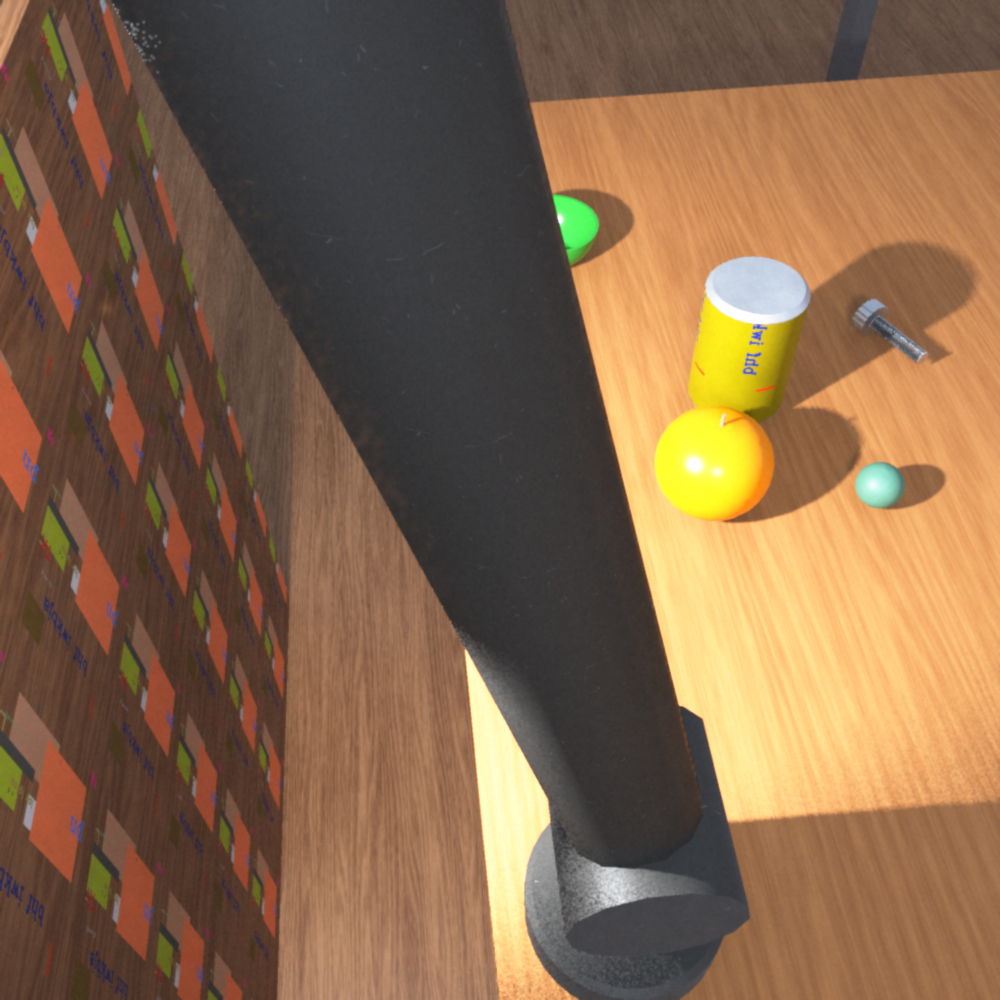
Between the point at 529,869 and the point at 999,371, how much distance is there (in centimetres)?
56.8

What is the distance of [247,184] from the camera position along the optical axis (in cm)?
17.3

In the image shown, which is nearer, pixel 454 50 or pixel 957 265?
pixel 454 50

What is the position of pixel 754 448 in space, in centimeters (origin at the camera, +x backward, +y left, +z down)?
(-68.5, -17.1, -3.4)

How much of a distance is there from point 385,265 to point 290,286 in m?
0.022

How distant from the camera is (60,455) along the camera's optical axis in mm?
762

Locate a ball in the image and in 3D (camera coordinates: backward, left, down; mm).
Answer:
(880, 485), at (-715, -266, -10)

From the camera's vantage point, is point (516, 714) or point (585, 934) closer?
point (516, 714)

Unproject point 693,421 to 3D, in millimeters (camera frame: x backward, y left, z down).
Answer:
(-698, -132, -54)

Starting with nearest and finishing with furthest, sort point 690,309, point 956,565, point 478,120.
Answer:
point 478,120 → point 956,565 → point 690,309

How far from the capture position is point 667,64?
2.960 meters

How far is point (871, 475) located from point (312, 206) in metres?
0.621

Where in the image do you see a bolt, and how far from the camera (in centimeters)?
(878, 323), 84.1 centimeters

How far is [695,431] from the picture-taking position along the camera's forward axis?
69.1 cm

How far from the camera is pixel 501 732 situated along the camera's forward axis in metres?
0.630

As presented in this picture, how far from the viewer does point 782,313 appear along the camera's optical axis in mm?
711

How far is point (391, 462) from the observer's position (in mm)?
229

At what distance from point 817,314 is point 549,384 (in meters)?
0.720

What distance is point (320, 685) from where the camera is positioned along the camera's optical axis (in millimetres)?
1670
